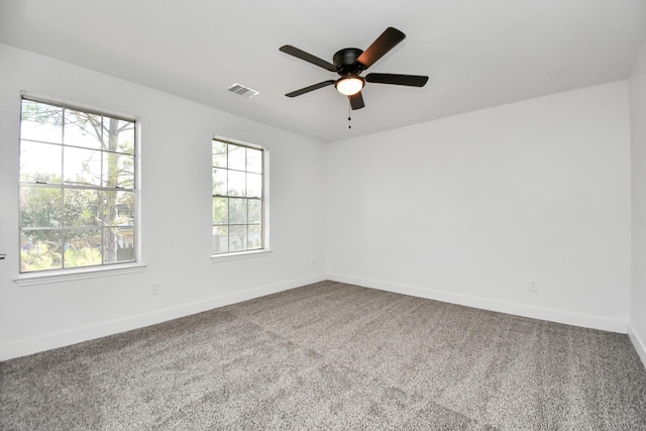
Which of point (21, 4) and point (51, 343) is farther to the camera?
point (51, 343)

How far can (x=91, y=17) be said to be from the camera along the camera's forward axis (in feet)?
6.95

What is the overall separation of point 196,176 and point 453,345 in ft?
11.5

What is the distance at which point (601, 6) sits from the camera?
197cm

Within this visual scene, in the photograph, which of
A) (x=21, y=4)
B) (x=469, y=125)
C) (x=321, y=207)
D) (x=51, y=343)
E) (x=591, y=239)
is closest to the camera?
(x=21, y=4)

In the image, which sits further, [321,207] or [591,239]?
[321,207]

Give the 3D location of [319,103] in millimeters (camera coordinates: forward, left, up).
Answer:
(3619, 45, 1413)

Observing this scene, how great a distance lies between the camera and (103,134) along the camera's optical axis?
3.04 m

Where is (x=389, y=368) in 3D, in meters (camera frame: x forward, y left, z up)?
(2.32, -0.53, -1.24)

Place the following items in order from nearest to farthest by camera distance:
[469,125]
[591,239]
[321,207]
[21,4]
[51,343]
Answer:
[21,4], [51,343], [591,239], [469,125], [321,207]

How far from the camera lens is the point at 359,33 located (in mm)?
2262

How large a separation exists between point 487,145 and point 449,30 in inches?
82.2

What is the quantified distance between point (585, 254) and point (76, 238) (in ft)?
17.9

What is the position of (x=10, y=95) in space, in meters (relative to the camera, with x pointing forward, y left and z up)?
(2.46, 2.68, 1.03)

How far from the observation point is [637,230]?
2.77m

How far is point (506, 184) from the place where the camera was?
3.71 metres

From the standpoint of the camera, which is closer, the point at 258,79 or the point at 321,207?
the point at 258,79

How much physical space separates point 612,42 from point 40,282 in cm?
535

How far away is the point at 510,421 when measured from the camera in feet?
5.68

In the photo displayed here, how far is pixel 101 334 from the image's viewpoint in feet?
9.45

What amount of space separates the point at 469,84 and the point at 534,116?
1.08 metres

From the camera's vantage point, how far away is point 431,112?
3.96m

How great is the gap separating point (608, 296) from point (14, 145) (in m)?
5.98
